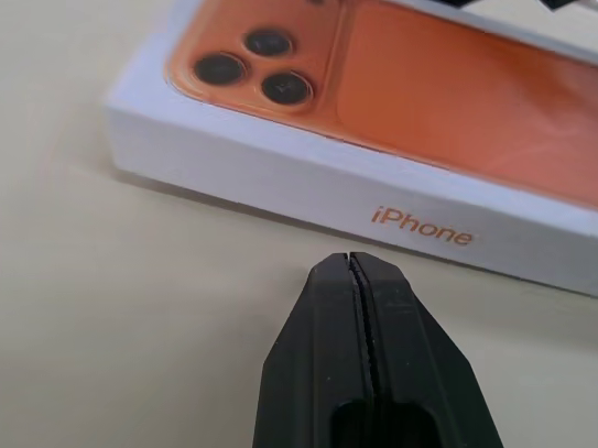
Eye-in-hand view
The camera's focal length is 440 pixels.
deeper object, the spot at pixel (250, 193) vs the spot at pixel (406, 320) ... spot at pixel (250, 193)
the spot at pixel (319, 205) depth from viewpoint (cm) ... 11
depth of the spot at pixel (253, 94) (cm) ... 11
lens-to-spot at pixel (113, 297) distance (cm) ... 10
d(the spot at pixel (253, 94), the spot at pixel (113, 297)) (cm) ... 6
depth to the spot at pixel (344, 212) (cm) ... 11
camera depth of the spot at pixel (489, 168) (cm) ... 11
